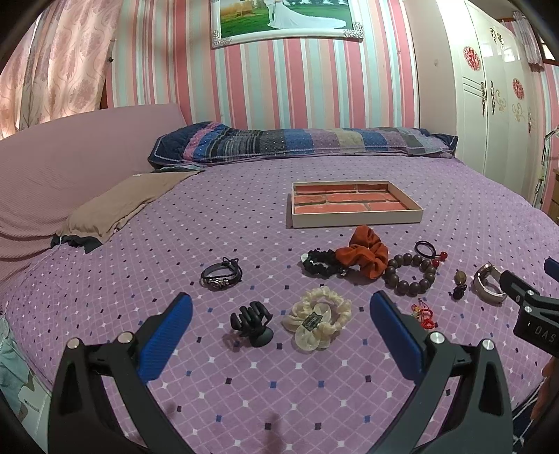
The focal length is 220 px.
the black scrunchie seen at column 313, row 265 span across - 6 centimeters
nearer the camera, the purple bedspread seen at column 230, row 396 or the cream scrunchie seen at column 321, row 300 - The purple bedspread
